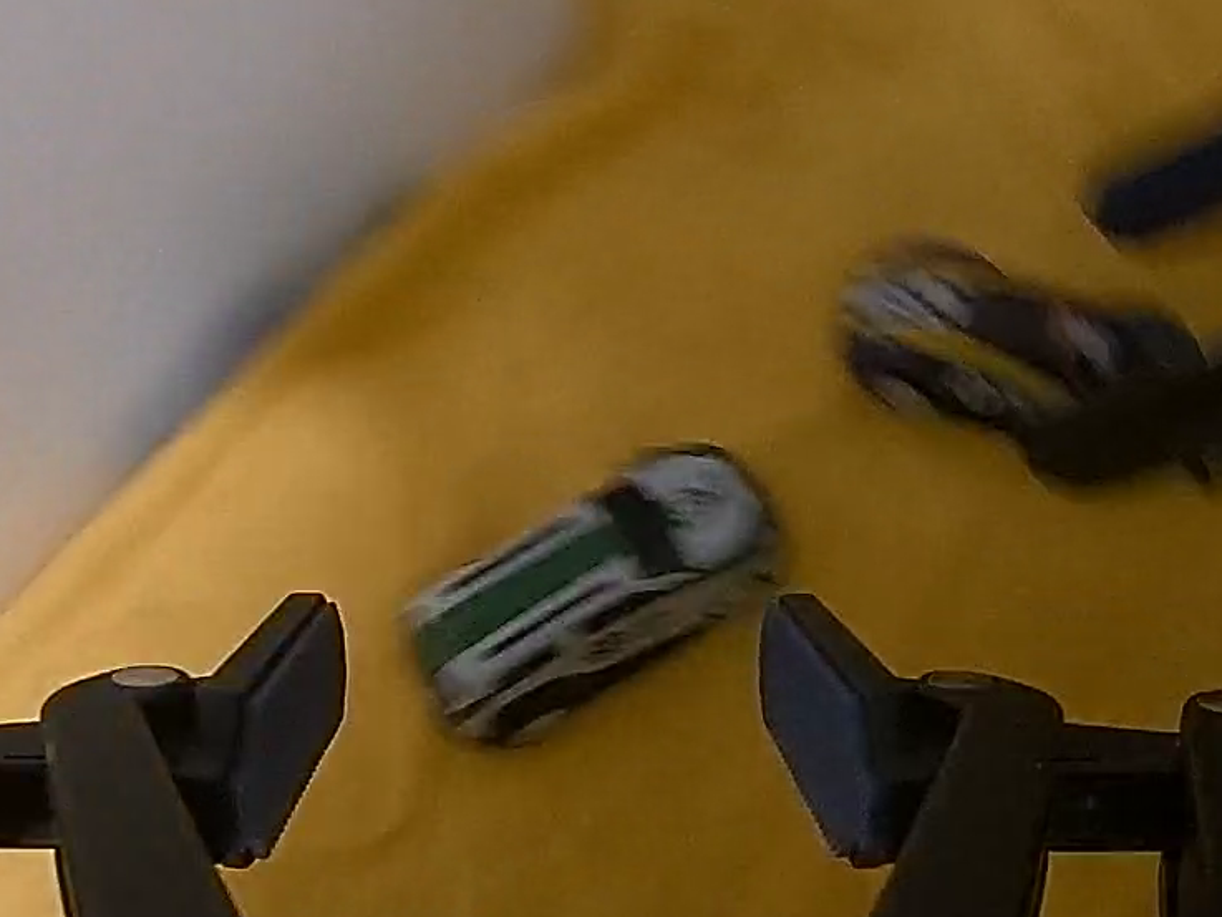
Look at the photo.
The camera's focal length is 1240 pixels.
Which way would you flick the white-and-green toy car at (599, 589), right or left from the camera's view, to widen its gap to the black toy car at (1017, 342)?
left
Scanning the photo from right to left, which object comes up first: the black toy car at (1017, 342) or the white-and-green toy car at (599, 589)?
the black toy car
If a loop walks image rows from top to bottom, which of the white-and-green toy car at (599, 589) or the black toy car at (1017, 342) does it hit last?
the white-and-green toy car
